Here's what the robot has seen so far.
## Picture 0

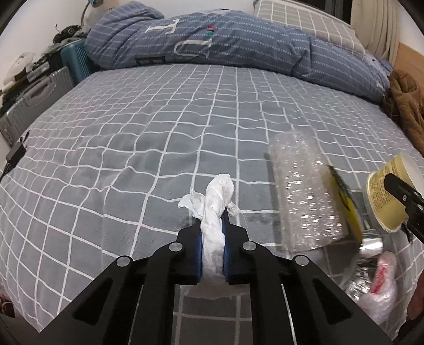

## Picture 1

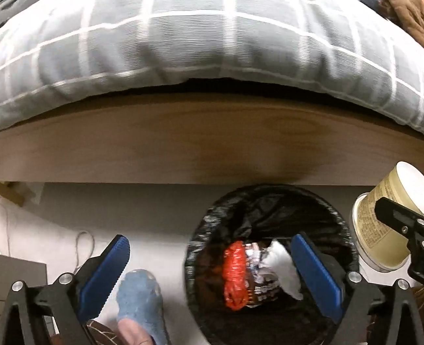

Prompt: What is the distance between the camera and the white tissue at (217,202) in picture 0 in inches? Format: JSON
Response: {"answer_in": 4.1}

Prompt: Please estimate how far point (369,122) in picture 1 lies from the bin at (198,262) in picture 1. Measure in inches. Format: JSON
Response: {"answer_in": 10.9}

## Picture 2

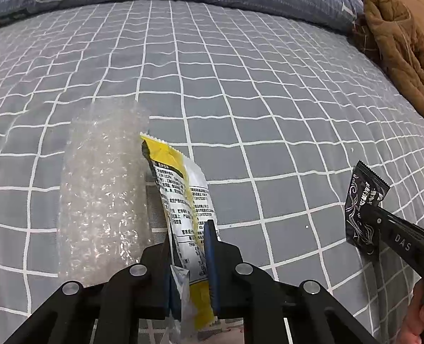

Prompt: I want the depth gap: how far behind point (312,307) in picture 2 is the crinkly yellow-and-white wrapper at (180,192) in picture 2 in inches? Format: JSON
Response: {"answer_in": 2.3}

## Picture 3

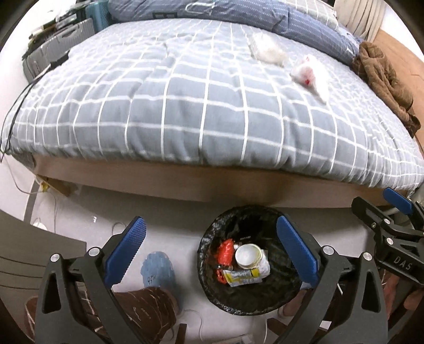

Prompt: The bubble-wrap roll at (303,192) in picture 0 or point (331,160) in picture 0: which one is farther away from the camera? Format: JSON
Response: {"answer": "point (331,160) in picture 0"}

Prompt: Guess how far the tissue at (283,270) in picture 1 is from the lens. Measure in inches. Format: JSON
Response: {"answer_in": 14.4}

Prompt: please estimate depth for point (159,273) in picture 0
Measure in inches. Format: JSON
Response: {"answer_in": 2.2}

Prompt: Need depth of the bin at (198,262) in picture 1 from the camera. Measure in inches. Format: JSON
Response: {"answer_in": 10.2}

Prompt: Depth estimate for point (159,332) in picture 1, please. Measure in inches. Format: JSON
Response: {"answer_in": 13.3}

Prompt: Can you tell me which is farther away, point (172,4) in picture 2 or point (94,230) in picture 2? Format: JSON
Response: {"answer": "point (172,4) in picture 2"}

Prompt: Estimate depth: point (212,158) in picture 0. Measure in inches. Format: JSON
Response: {"answer_in": 8.3}

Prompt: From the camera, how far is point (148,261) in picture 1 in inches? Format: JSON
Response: {"answer_in": 18.8}

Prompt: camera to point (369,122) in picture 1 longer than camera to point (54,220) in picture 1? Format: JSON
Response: {"answer": false}

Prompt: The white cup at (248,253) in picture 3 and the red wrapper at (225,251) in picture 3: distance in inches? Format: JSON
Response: {"answer_in": 2.9}

